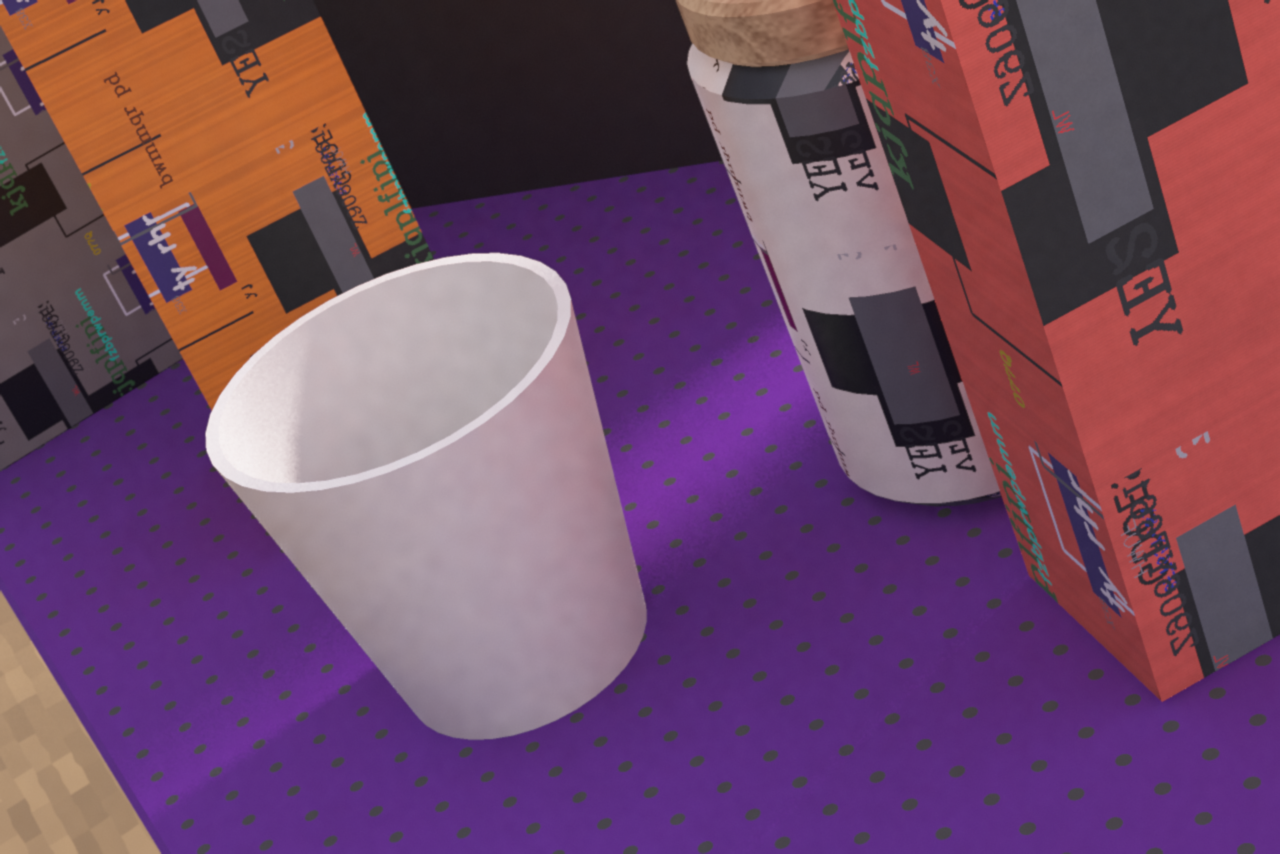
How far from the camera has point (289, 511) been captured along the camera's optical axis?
51.0 centimetres

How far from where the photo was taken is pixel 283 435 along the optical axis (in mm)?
561

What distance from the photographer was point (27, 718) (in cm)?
181.2

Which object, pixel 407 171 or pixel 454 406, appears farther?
pixel 407 171

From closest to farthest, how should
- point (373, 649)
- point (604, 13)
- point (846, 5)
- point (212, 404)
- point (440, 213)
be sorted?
point (846, 5)
point (373, 649)
point (212, 404)
point (604, 13)
point (440, 213)

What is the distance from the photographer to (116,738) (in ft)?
1.994

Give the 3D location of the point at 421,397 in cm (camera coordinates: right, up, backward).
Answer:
(-5.2, 0.7, -57.9)

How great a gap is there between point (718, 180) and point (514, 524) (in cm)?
24.6

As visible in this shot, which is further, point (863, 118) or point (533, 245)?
point (533, 245)

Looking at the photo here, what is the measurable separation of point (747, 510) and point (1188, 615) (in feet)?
0.461

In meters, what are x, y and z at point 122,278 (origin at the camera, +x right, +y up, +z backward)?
(-0.160, 0.046, -0.747)

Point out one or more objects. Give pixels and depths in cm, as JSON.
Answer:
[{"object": "cup", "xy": [462, 523], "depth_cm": 51.0}]

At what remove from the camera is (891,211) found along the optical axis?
0.512m

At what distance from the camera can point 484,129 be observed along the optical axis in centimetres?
76.8

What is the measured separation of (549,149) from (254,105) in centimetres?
18.4

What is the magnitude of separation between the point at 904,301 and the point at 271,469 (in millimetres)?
149

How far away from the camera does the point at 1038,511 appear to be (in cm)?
50.0

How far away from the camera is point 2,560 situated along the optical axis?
702mm
